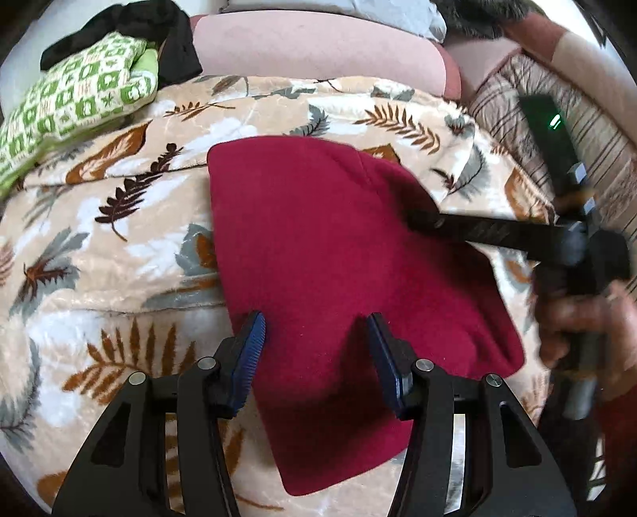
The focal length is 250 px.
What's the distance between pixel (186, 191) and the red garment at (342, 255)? 7.7 inches.
